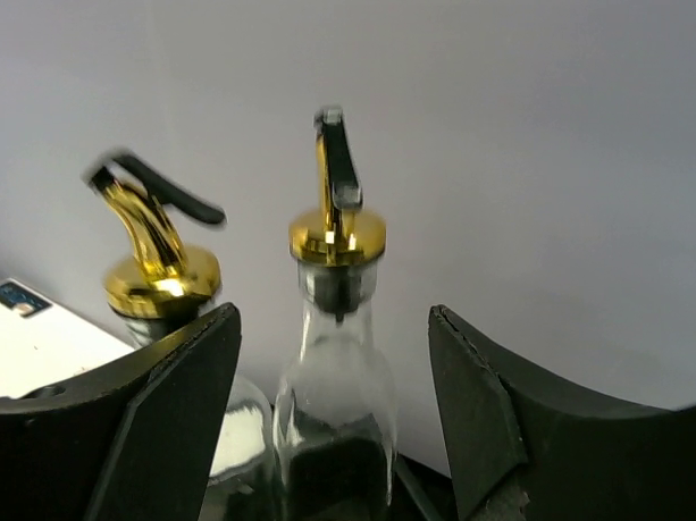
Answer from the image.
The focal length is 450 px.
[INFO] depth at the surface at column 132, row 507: 8.0 centimetres
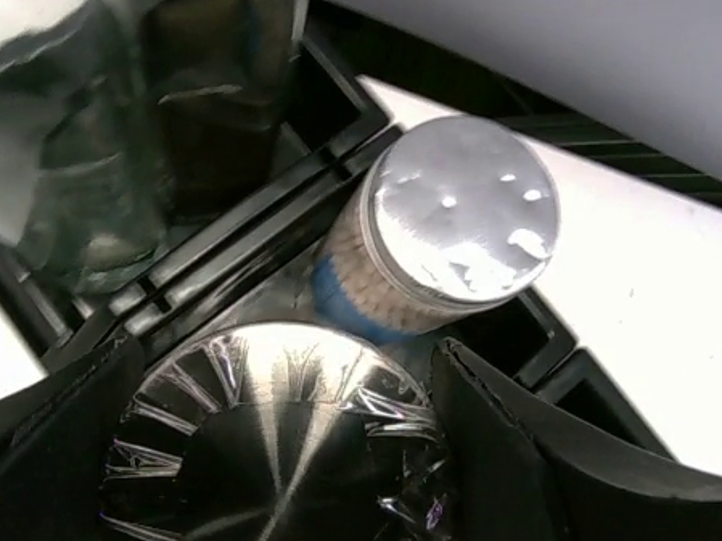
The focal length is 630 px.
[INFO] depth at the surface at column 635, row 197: 38.2 centimetres
